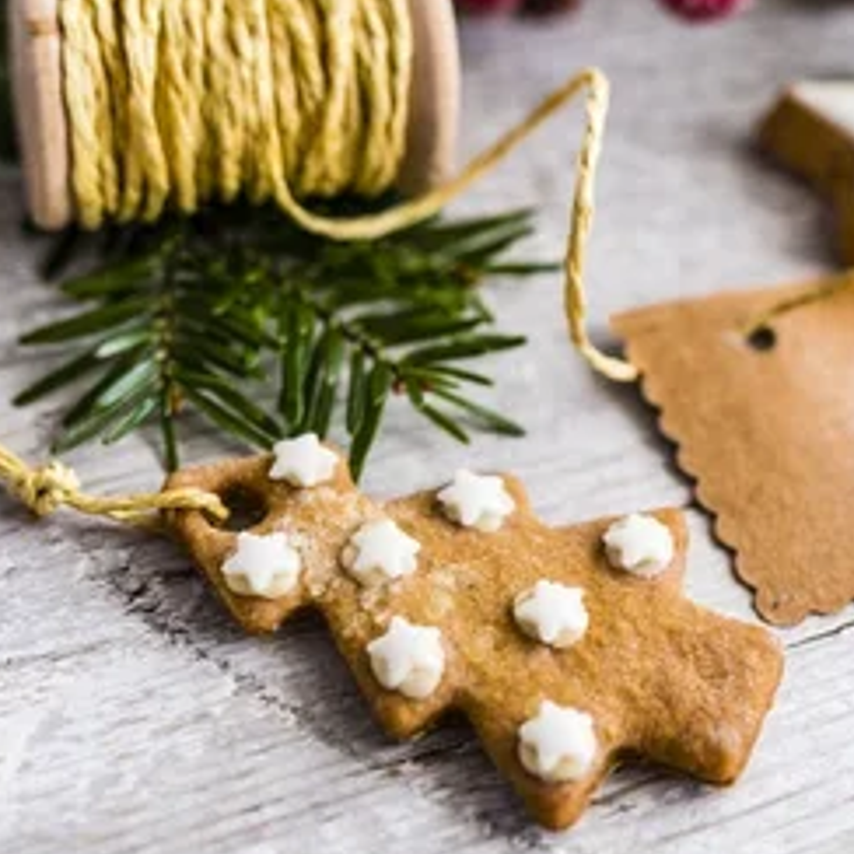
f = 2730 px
Query: I'm trying to figure out if the point at <719, 173> or the point at <169, 600> is closer to the camera. Which?
A: the point at <719, 173> B: the point at <169, 600>
Result: B
Query: Check whether the distance from the camera to the gingerbread cookie at pixel <491, 617> is below 50 cm.
A: Yes B: No
Result: A
Query: What's the depth of the wooden spool at pixel <50, 82> in this frame?
A: 16.0 cm B: 34.1 cm
Result: B
Query: Based on this photo, what's the distance between the wooden spool at pixel <50, 82> and the point at <169, 600>?
A: 6.6 cm B: 3.5 cm
Result: A
Query: What is the depth value of the point at <817, 337>?
A: 51.8 cm B: 72.6 cm C: 36.9 cm
Result: C
Query: I'd like the distance from the camera to the point at <642, 180>.
A: 10.4 cm B: 77.0 cm C: 20.2 cm D: 39.5 cm
Result: D
